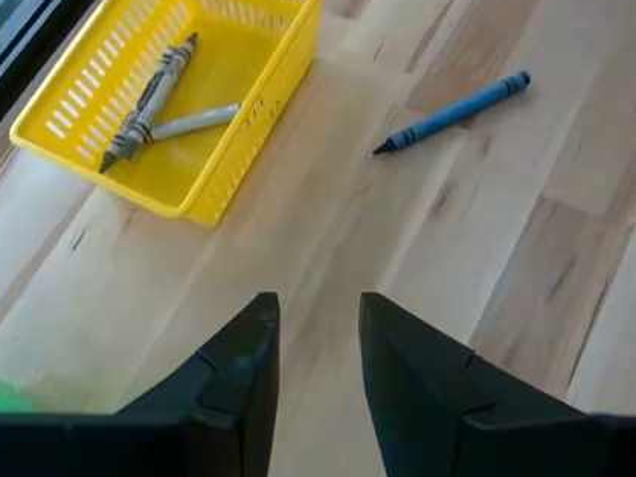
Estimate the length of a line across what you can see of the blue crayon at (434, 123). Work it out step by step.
Physical span ≈ 9.3 cm
Edge pixels: (373, 154), (530, 76)
Span in the image = sqrt((530 - 373)^2 + (154 - 76)^2) = 175 px
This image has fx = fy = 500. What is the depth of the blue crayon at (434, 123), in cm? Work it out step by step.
Depth = focal length * physical span / span in the image = 500 * 9.3 / 175 = 26.6 cm
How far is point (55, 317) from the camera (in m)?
0.272
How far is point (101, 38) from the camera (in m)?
0.273
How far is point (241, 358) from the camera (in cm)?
7.3
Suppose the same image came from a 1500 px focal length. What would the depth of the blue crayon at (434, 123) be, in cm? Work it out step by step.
Depth = focal length * physical span / span in the image = 1500 * 9.3 / 175 = 79.7 cm
